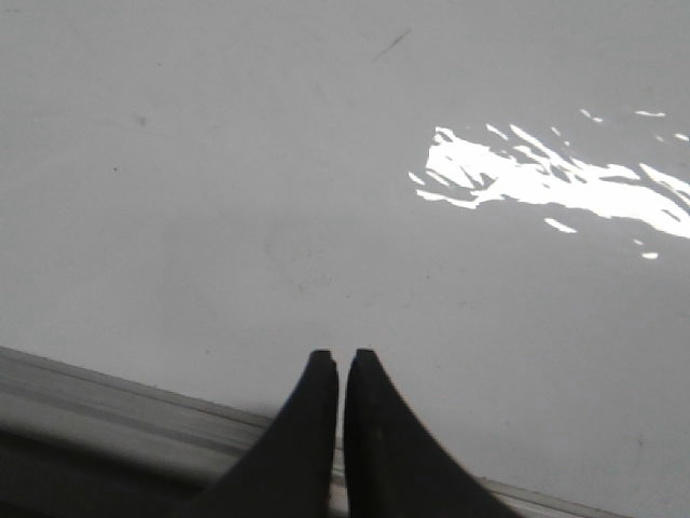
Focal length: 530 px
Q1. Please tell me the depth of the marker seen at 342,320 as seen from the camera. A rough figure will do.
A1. Can't see any marker

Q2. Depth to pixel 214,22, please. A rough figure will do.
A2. 8 in

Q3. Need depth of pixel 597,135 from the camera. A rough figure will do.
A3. 7 in

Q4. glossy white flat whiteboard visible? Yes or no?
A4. Yes

